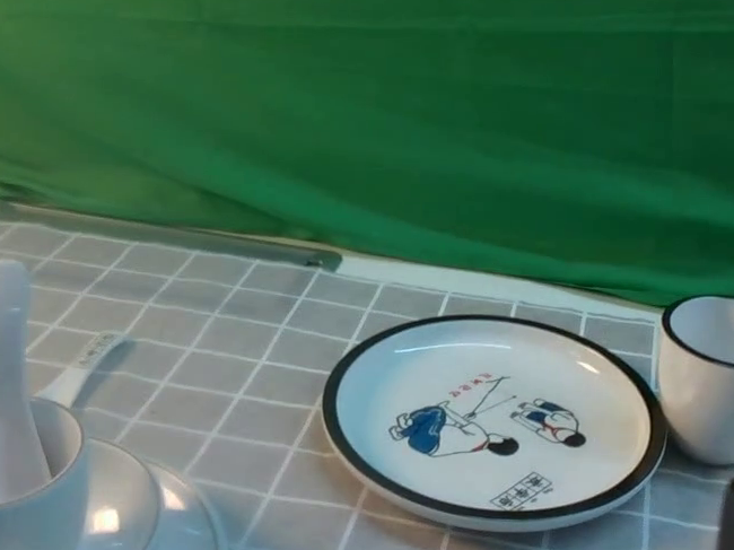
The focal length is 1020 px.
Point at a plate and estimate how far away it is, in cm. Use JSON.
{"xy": [495, 425], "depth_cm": 58.6}
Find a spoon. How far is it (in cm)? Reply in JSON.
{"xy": [12, 472], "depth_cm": 41.6}
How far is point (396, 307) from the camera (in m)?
0.706
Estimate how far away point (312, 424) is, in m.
0.591
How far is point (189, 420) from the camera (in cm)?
58.9
